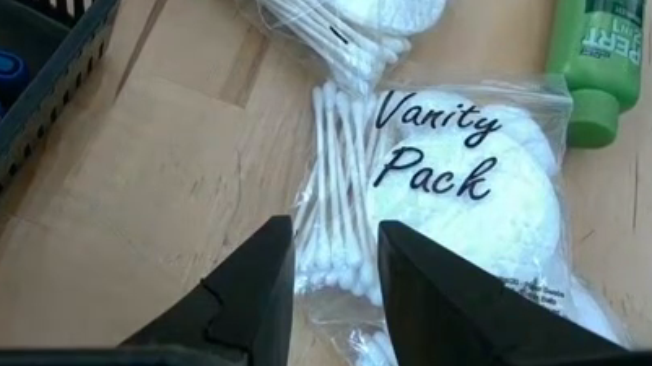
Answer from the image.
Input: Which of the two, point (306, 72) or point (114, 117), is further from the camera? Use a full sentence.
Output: In terms of distance to the camera, between point (306, 72) and point (114, 117) the larger belongs to point (306, 72).
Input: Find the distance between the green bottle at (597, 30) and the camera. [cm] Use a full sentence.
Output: Looking through the camera, the green bottle at (597, 30) is about 21.7 centimetres away.
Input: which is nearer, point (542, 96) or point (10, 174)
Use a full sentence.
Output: Between point (542, 96) and point (10, 174), the one more in the foreground is point (10, 174).
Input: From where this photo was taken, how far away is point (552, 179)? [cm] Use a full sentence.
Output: From the lens, point (552, 179) is about 17.3 centimetres away.
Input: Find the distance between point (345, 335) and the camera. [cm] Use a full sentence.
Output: The depth at point (345, 335) is 17.3 centimetres.
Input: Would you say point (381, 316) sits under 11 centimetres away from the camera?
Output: No
